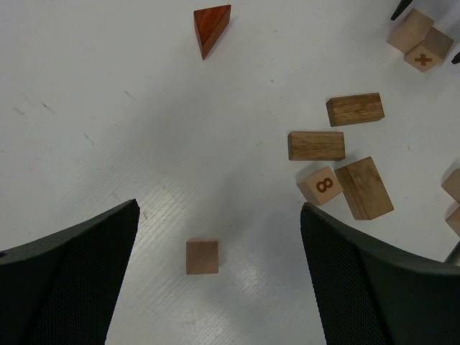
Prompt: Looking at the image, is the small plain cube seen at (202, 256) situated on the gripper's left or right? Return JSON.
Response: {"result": "left"}

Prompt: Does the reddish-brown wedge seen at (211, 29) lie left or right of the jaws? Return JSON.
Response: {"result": "left"}

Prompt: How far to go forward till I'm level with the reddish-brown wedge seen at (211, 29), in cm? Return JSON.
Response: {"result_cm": 22.7}

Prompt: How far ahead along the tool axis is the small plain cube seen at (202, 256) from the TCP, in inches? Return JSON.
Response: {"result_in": 1.0}

